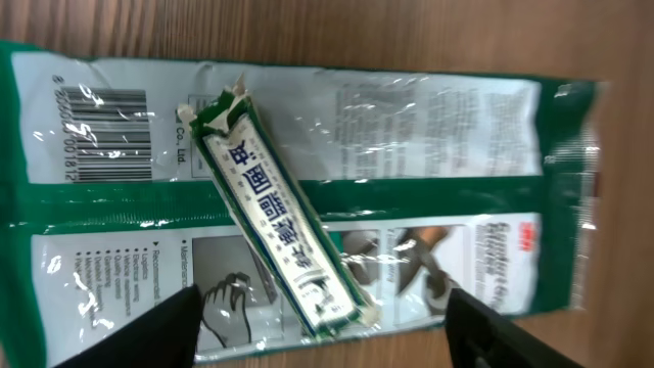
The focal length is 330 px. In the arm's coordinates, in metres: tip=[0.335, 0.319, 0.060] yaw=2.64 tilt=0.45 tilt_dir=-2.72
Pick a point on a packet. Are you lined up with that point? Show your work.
Packet: pixel (439, 159)
Where the gripper would land: (297, 265)
Error right in the image ≈ 0.078 m
Error up in the image ≈ 0.041 m
Image right, in the arm's axes = (cos(yaw), sin(yaw)) = (cos(2.64), sin(2.64)) = (-0.877, 0.481)
Image up, in the arm's axes = (-sin(yaw), cos(yaw)) = (-0.481, -0.877)
Move = error right * image right + error up * image up = 0.078 * (-0.877, 0.481) + 0.041 * (-0.481, -0.877) = (-0.088, 0.002) m
New position = tip + move = (0.335, 0.319) + (-0.088, 0.002) = (0.247, 0.321) m
Length of the move = sqrt((-0.088)^2 + 0.002^2) = 0.088 m
Lined up (within 0.02 m)? 0.088 >= 0.02, so no
